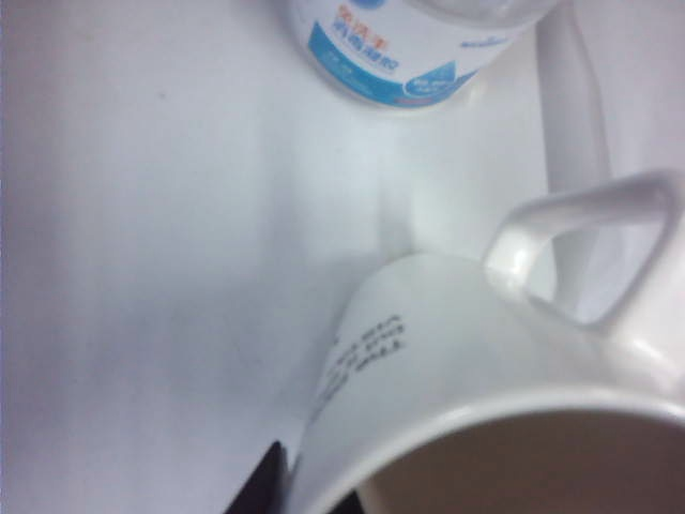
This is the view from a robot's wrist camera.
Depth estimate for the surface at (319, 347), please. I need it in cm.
18.6
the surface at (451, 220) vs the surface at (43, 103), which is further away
surface at (451, 220)
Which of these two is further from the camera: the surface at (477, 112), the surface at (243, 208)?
surface at (477, 112)
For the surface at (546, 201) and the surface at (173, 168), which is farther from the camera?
surface at (546, 201)
